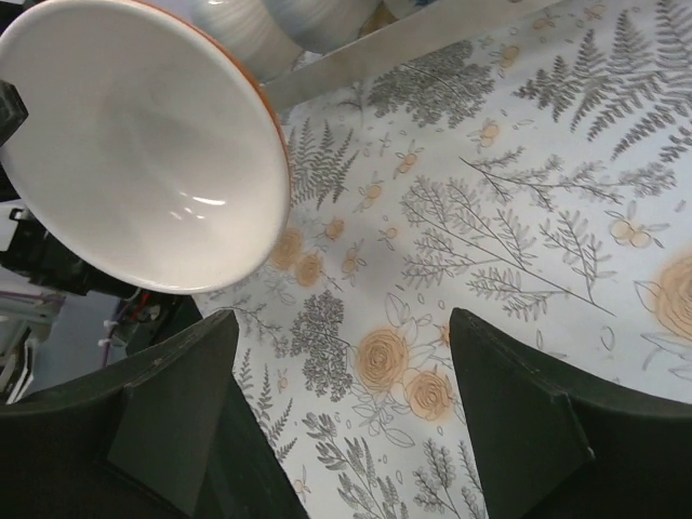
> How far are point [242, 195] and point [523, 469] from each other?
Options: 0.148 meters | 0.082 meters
0.148 meters
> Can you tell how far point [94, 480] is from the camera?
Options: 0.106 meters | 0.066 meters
0.066 meters
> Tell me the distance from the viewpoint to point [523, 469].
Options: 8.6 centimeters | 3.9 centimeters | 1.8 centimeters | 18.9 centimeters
8.6 centimeters
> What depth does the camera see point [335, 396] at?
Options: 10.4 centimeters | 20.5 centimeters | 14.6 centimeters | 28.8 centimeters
28.8 centimeters
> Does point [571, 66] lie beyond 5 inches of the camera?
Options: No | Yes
Yes
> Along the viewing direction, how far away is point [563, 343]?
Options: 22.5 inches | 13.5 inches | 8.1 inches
8.1 inches
